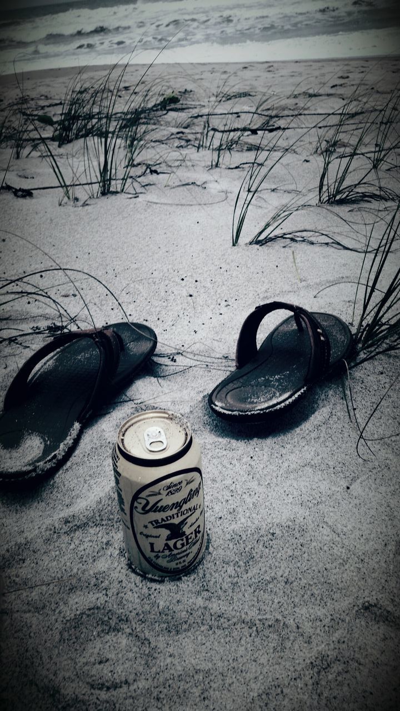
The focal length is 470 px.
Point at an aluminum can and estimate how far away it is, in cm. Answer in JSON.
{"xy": [159, 492], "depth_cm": 33.3}
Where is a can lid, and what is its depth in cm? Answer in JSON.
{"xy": [154, 438], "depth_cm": 33.9}
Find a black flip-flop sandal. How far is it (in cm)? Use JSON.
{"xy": [280, 362], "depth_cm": 55.9}
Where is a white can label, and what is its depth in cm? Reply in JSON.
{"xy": [169, 521], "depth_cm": 34.8}
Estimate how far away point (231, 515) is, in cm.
43.4
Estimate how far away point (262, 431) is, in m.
0.516
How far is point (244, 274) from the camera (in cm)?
78.4
